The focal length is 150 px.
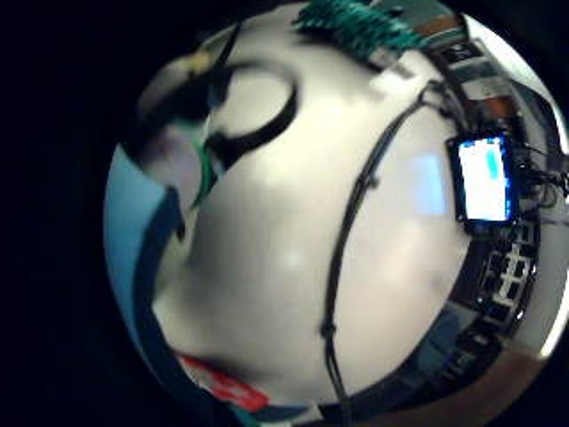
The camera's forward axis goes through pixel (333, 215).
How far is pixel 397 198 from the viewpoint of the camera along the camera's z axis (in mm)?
134

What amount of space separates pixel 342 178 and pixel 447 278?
26.1 centimetres

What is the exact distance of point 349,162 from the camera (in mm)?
110

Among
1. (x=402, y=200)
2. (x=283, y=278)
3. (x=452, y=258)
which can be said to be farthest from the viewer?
(x=452, y=258)

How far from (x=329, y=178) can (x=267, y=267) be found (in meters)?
0.08

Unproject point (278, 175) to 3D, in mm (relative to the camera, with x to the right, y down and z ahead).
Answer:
(-37, -27, 91)

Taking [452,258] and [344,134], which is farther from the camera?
[452,258]

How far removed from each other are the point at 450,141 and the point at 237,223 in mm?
295

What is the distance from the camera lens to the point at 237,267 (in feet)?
0.28

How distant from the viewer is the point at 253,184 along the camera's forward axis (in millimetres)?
85

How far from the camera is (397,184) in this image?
133 millimetres

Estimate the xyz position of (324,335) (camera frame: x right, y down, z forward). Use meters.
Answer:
(-0.009, 0.116, 0.109)

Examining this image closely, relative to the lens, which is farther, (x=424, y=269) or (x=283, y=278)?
(x=424, y=269)

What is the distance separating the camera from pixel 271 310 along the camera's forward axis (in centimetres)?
9.6

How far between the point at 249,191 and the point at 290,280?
0.07 m

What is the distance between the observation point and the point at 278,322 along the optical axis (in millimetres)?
98

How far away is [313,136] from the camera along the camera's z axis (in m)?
0.10

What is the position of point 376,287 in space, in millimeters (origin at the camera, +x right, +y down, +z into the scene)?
(43, 73, 132)

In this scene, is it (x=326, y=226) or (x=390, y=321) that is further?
(x=390, y=321)

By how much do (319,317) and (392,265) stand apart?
8.8 centimetres

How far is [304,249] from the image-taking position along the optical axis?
102mm

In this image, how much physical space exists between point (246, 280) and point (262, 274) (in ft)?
0.05

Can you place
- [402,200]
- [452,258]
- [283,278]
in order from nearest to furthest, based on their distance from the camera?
[283,278] → [402,200] → [452,258]
